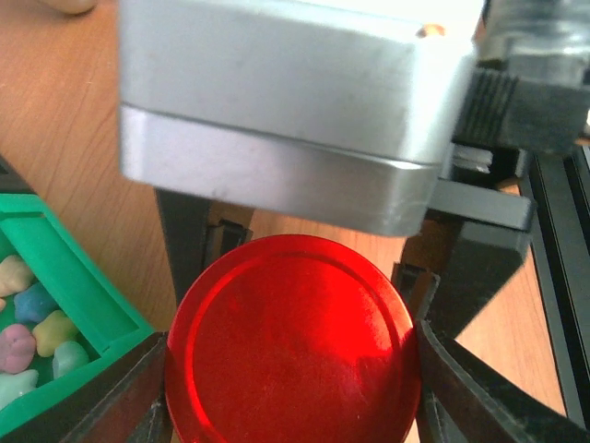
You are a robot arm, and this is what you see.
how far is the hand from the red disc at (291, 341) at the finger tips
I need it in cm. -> 1.5 centimetres
